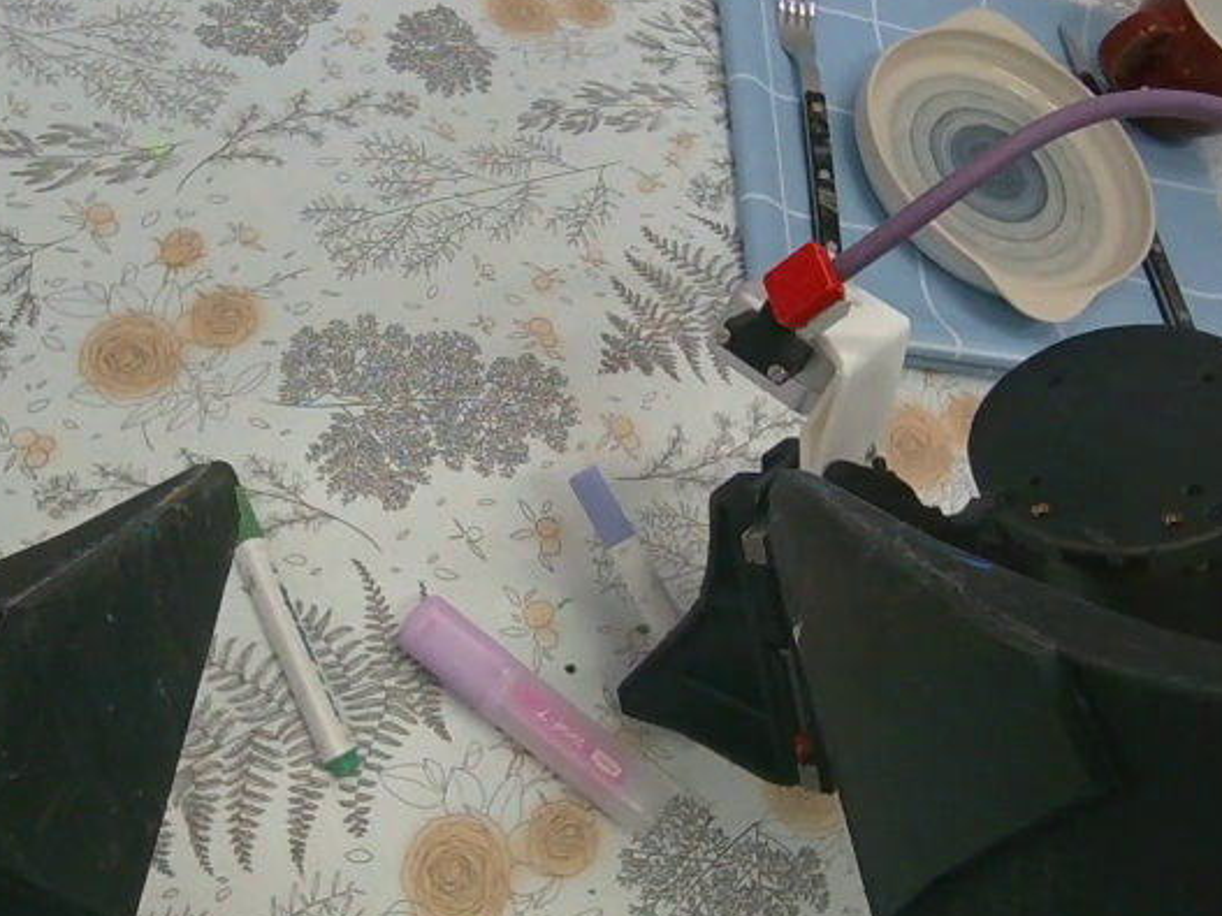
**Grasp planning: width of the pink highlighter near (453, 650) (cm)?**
2.2 cm

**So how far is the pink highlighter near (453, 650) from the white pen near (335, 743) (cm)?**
5.3 cm

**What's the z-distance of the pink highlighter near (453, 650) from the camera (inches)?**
13.3 in

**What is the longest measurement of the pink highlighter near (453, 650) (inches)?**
4.7 in

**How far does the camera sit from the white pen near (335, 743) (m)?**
0.322 m

